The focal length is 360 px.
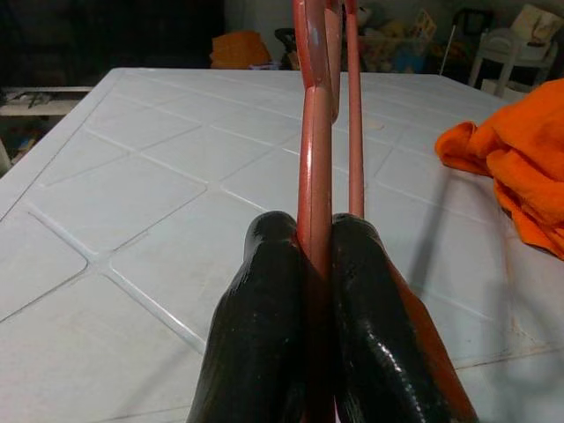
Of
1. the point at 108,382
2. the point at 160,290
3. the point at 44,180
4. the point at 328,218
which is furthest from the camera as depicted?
the point at 44,180

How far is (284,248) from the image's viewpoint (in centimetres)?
7.3

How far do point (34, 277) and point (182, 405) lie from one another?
4.66 inches

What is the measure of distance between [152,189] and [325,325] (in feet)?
0.818

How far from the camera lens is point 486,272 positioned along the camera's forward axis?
22.4 centimetres

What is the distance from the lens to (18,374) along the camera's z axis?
14.3 centimetres

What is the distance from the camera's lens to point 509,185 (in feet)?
0.898

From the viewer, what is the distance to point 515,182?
265mm

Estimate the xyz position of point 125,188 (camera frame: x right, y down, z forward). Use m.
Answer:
(-0.130, -0.020, 0.288)

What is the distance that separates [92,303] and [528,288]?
0.808 feet

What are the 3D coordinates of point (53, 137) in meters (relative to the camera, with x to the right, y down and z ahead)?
(-0.249, -0.081, 0.378)

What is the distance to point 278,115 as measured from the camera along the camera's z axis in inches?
19.61

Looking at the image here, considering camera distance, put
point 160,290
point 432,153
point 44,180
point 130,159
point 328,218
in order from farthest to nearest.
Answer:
point 432,153
point 130,159
point 44,180
point 160,290
point 328,218

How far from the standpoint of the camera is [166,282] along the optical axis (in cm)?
19.6

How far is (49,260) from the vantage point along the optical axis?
20.6 centimetres

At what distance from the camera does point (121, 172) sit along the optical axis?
0.314 m

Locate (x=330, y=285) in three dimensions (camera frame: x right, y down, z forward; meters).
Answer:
(0.010, 0.016, 0.076)

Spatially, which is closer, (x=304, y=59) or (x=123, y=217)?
(x=304, y=59)

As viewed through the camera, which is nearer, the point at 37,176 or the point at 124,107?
the point at 37,176

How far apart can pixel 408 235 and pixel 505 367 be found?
0.107 meters

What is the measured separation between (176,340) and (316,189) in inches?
4.56

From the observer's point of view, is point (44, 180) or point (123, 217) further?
point (44, 180)
